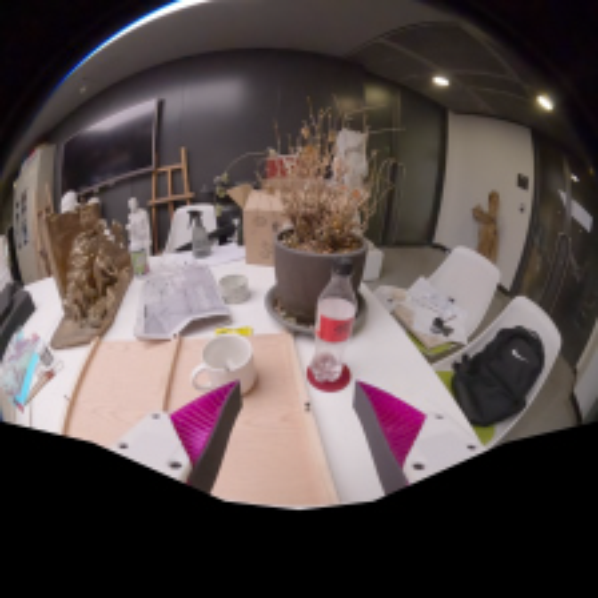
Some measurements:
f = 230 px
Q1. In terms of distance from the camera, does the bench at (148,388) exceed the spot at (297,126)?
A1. nope

